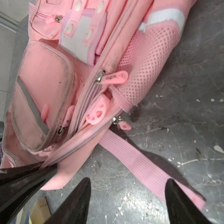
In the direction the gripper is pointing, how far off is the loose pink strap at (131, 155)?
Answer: Counting only the direction the gripper points, the loose pink strap at (131, 155) is ahead of the jaw tips by 69 mm.
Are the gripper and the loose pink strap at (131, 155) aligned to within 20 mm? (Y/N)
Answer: N
